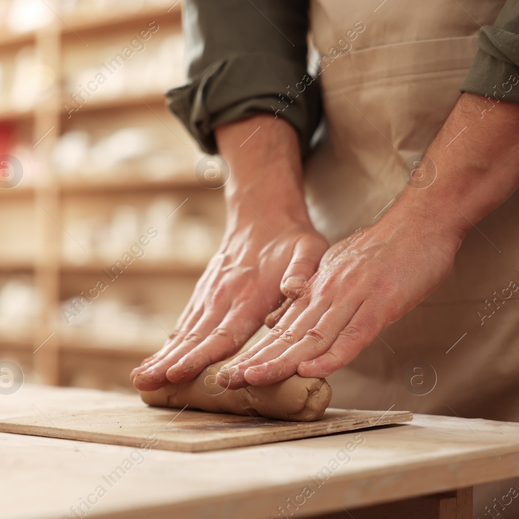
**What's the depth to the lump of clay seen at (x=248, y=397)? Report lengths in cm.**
83 centimeters.

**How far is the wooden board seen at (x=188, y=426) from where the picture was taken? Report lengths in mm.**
781 millimeters.

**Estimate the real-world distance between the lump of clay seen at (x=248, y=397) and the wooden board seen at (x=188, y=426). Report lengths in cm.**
6 centimeters.

